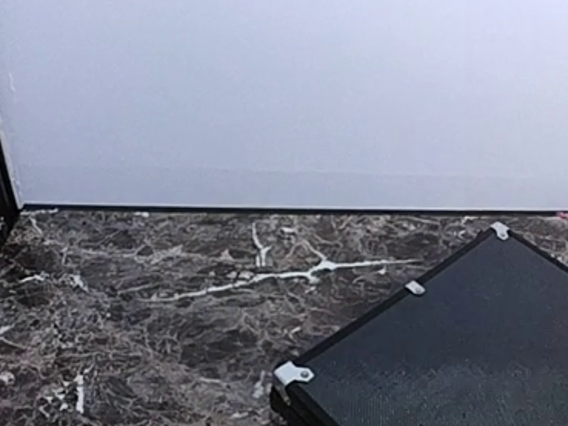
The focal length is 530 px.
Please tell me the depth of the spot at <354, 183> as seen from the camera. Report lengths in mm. 626
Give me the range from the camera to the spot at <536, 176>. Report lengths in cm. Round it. 64
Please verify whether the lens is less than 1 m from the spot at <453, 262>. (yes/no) yes
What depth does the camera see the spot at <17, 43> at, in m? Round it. 0.50
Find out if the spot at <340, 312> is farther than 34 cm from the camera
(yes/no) yes
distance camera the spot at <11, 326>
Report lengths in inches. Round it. 18
